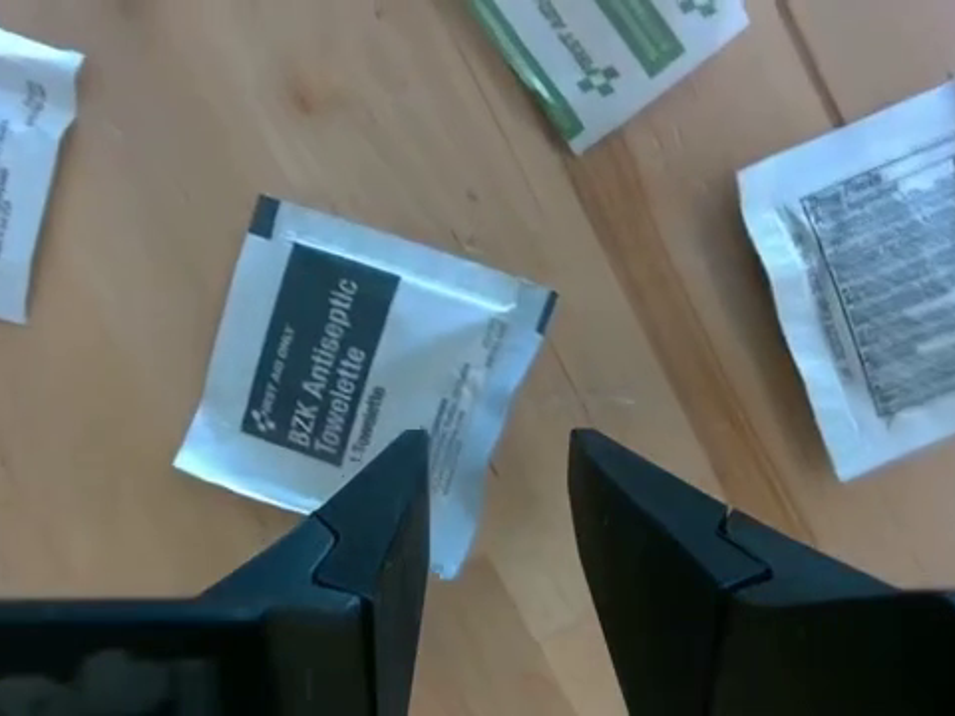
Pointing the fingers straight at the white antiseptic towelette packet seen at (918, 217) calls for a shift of 0.068 m right and 0.039 m up.
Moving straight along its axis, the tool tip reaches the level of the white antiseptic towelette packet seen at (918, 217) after 0.014 m.
